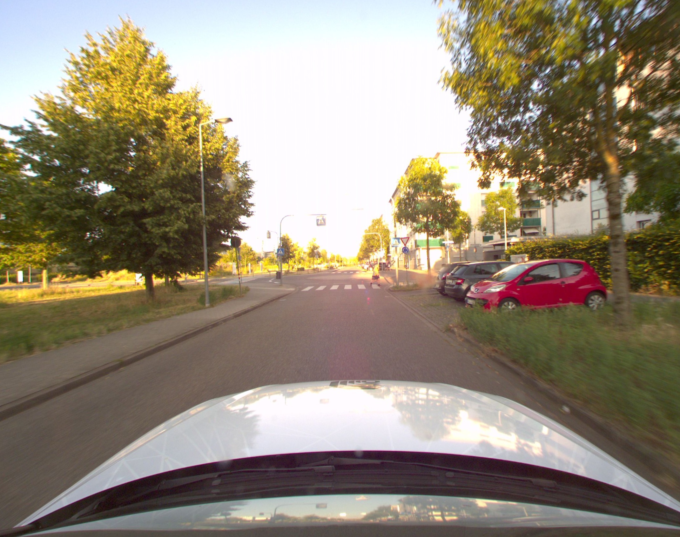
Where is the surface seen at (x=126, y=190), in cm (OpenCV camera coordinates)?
(-737, -266, 1088)

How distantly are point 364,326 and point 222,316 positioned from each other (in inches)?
192

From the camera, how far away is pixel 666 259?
9.18 m

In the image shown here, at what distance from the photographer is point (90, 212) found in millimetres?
11233

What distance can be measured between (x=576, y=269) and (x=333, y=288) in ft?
50.6

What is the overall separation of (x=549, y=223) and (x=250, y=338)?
28428 millimetres

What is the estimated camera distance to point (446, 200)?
1760 centimetres

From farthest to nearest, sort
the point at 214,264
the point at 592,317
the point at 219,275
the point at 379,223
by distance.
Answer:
the point at 379,223 > the point at 219,275 > the point at 214,264 > the point at 592,317

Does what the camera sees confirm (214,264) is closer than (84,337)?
No

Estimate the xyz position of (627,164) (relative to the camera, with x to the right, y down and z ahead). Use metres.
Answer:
(5.24, -1.86, 5.39)

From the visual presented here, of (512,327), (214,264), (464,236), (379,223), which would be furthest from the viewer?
(379,223)

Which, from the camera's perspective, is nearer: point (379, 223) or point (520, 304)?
point (520, 304)

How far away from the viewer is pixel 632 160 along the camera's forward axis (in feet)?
18.1

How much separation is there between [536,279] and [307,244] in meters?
51.8

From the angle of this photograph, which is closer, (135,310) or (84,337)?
(84,337)

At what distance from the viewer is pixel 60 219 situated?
409 inches

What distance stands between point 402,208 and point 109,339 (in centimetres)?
1657

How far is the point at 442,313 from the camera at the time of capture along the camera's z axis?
30.4 ft

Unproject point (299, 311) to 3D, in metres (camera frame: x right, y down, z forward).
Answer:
(-1.39, 1.49, 10.83)

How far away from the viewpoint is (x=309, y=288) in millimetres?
22710

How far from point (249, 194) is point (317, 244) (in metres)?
45.2

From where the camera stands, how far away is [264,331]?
7660 mm

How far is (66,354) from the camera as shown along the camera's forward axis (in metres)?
5.82
